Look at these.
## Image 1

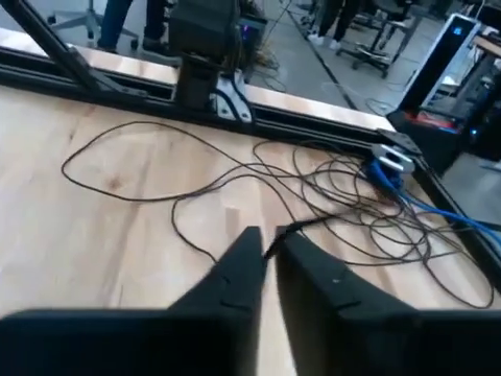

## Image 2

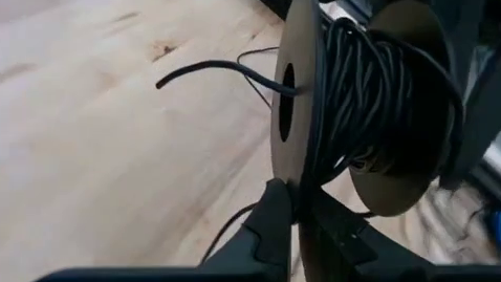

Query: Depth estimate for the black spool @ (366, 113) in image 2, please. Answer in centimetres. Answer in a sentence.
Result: From where the picture was taken, the black spool @ (366, 113) in image 2 is about 9.8 centimetres away.
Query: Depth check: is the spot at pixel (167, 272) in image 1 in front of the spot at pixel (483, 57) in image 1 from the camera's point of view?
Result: yes
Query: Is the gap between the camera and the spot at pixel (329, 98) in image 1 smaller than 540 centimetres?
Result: yes
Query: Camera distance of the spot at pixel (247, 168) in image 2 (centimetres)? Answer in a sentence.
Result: The z-distance from the camera to the spot at pixel (247, 168) in image 2 is 31.5 centimetres.
